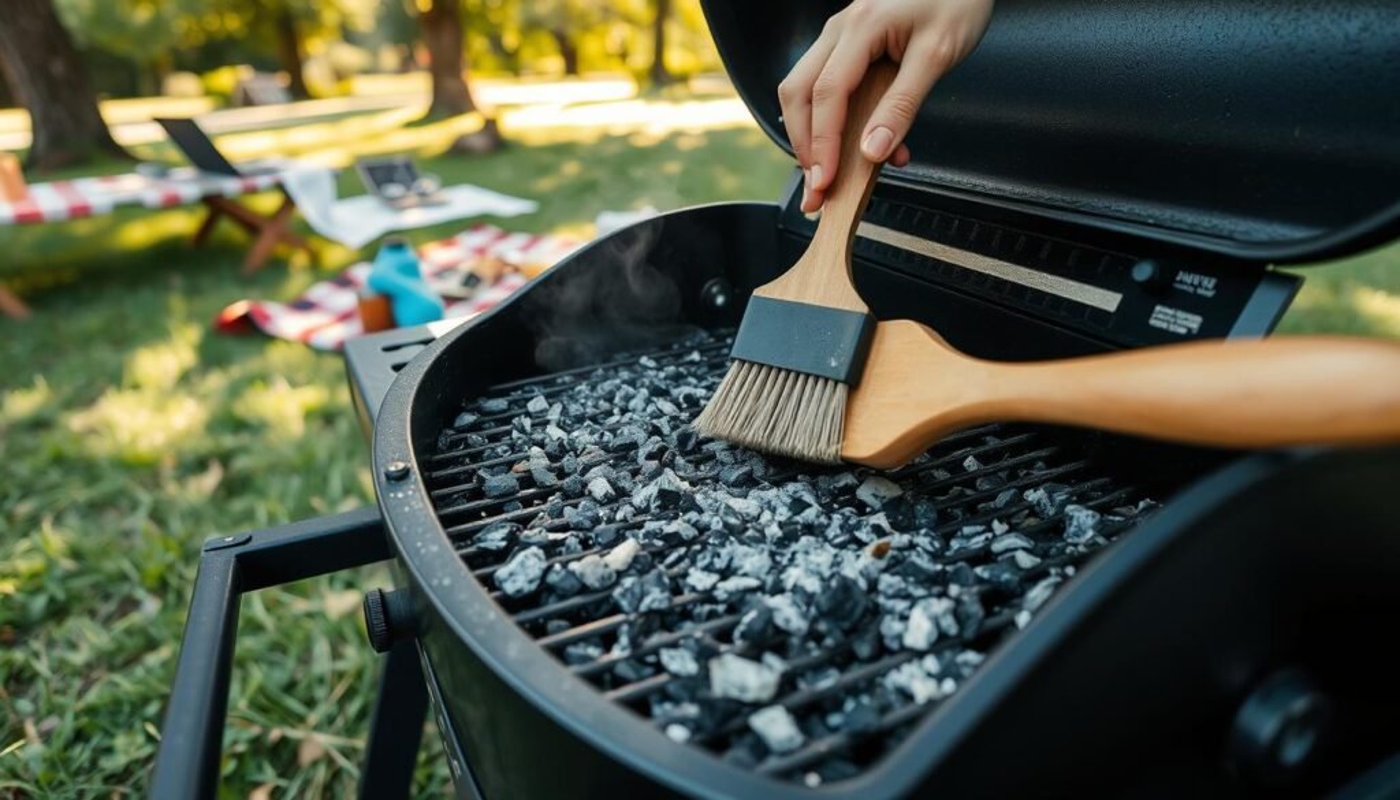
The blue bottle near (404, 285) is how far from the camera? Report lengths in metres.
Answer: The depth is 2.436 metres.
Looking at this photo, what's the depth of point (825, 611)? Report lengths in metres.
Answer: The camera is 0.917 metres from point (825, 611).
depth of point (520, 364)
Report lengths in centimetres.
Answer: 138.2 centimetres from the camera.
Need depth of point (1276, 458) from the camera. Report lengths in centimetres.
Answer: Depth: 77.7 centimetres.
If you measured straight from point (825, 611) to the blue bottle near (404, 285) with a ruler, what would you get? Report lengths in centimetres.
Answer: Somewhere around 181.6 centimetres.
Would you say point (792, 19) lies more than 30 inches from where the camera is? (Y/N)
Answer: Y
